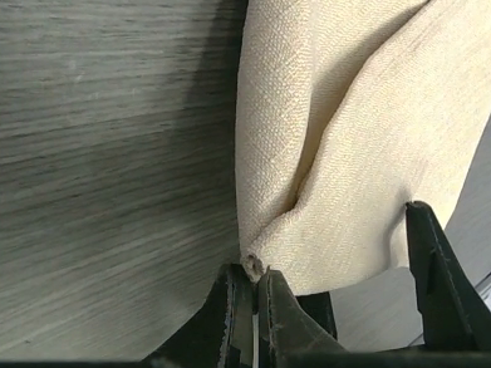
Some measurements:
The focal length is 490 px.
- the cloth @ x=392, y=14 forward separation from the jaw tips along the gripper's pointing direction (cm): 9.8
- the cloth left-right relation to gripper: right
